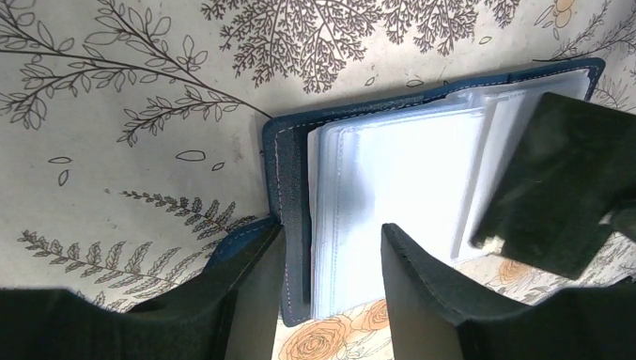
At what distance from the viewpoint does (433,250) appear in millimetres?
189

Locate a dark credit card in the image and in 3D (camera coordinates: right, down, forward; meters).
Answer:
(578,180), at (0.113, 0.000, 0.169)

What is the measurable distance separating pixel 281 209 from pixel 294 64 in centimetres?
5.1

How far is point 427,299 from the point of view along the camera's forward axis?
75mm

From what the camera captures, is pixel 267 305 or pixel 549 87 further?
pixel 549 87

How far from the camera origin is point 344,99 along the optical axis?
0.449 feet

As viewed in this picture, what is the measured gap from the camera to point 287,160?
0.134 m

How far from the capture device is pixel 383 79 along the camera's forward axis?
13.9 centimetres

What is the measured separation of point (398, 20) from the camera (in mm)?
129

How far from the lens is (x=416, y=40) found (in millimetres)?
136

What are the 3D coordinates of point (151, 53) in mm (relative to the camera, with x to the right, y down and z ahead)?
(-43, -33, 106)

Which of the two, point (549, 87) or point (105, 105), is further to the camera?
point (549, 87)

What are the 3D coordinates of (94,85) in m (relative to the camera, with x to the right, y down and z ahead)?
(-0.056, -0.024, 0.104)

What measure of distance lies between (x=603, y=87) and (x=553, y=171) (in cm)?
6.5

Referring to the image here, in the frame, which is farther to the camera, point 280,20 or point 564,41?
point 564,41

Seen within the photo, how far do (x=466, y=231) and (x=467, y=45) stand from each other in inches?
3.54

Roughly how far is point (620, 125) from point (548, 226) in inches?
2.11

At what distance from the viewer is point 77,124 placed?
10.8cm
